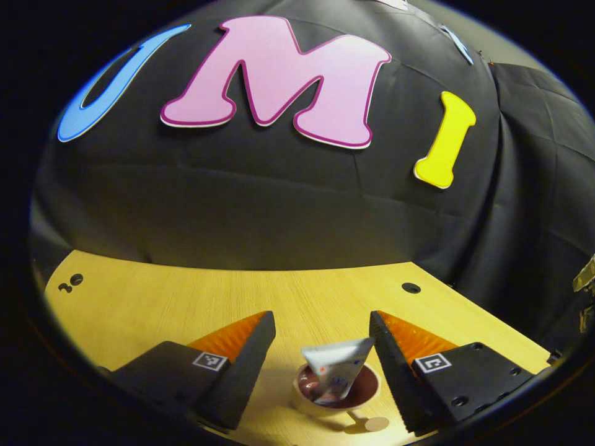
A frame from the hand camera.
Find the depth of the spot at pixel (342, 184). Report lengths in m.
0.357
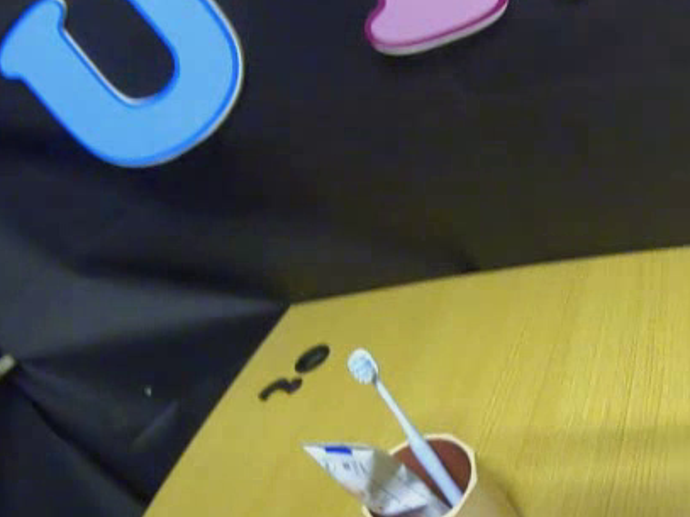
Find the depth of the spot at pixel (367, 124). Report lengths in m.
0.490
